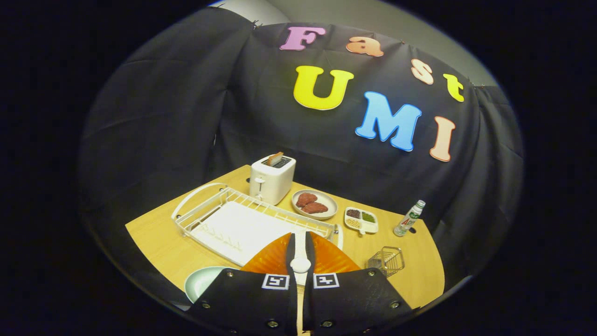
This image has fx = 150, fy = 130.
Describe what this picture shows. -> A fisheye view from above a gripper shows a wooden table with a toaster, a white rack, dishes of food, a bottle and a wire basket, in front of a black curtain with colorful letters reading "Fast UMI".
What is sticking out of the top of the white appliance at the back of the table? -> A piece of what looks like bread is sticking out of the slot in its top.
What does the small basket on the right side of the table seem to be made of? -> It seems to be made of metal wire.
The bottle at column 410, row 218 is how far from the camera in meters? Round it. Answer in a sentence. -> The camera is 0.48 m from the bottle at column 410, row 218.
